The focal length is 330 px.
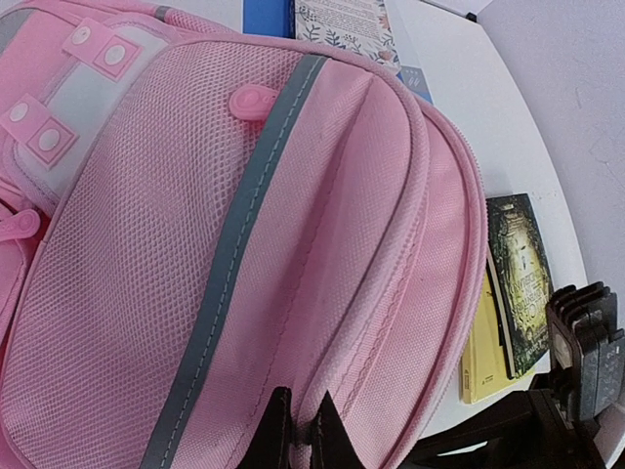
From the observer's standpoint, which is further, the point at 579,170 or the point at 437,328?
the point at 579,170

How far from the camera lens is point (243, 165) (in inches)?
4.82

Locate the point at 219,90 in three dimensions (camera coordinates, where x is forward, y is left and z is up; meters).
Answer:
(0.127, 0.035, 0.057)

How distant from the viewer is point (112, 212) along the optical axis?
12.6 cm

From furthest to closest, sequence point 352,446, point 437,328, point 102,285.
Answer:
point 102,285
point 437,328
point 352,446

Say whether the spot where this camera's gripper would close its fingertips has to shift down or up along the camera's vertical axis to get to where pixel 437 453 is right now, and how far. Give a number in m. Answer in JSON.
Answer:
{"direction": "down", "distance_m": 0.067}

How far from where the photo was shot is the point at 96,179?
5.08 inches

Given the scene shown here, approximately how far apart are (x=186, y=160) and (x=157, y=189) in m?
0.016

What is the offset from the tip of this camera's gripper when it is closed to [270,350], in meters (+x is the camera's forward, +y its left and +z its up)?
(0.013, 0.012, 0.011)

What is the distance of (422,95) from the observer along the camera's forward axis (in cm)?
37.9

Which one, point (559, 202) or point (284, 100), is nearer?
point (284, 100)

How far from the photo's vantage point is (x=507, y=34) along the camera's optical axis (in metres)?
0.581

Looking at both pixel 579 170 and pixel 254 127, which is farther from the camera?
pixel 579 170

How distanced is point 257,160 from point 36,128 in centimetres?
14.0

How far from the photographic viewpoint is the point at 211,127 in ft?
0.413

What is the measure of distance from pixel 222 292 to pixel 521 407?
0.156m

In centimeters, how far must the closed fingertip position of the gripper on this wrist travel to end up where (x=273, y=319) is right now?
2.8

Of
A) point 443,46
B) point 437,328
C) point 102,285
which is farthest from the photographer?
point 443,46

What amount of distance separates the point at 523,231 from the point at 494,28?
55.6 cm

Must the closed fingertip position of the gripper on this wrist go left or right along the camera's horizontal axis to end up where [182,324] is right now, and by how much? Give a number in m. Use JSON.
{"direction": "left", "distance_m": 0.048}

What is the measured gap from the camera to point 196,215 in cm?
12.3

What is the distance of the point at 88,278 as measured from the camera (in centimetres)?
12.7

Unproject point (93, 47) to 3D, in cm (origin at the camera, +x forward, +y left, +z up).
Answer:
(14.8, 12.4, 10.7)

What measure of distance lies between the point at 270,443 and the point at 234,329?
0.180 feet

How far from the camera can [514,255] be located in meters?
0.348

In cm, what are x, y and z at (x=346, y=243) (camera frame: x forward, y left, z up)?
(9.4, -1.2, -0.4)

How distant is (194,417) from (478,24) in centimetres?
84.7
